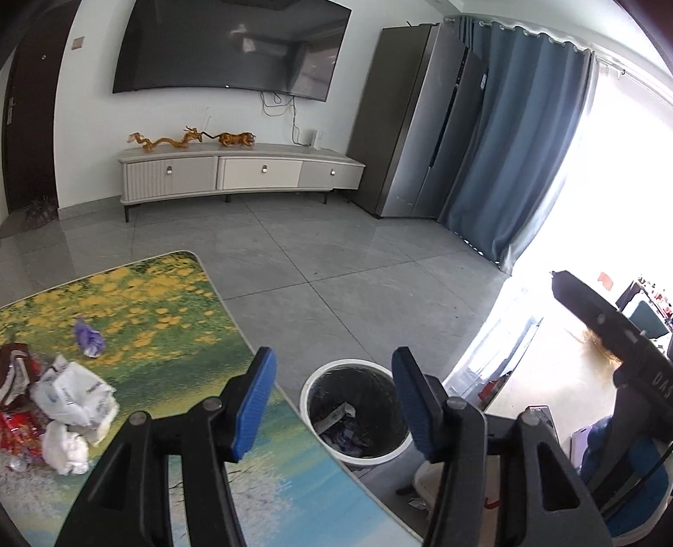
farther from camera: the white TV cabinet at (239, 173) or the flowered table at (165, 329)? the white TV cabinet
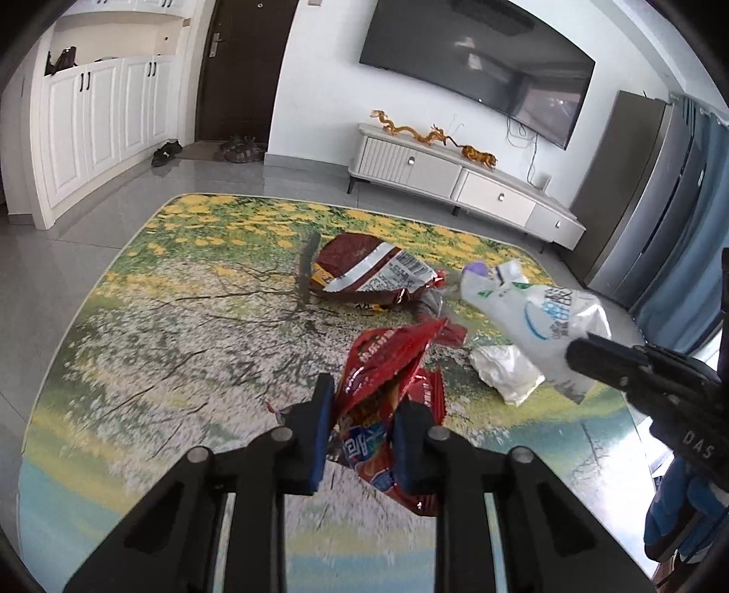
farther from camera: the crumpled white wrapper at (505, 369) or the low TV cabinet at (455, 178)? the low TV cabinet
